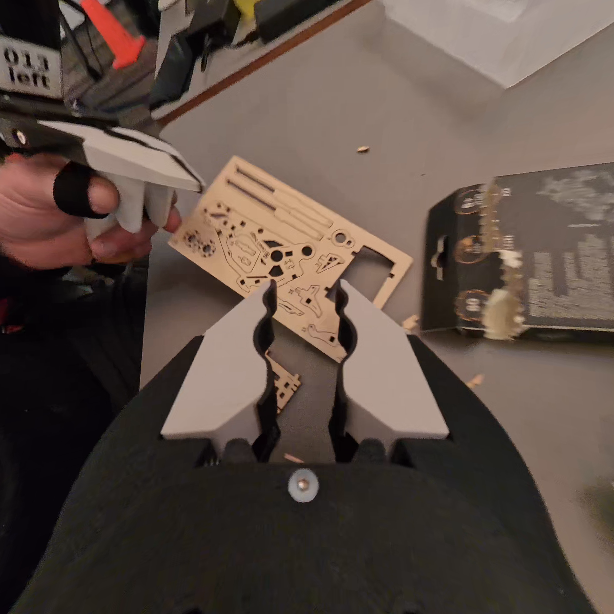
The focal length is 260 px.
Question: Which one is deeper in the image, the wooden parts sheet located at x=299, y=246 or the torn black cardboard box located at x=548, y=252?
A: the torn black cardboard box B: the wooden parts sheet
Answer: B

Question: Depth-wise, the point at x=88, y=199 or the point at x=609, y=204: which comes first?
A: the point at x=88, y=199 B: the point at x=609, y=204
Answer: B

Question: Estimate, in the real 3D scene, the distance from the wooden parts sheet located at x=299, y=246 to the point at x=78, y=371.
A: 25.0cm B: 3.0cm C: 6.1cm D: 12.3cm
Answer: A

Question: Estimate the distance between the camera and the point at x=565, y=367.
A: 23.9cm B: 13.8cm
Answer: B

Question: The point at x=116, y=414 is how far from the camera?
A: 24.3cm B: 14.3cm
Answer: A

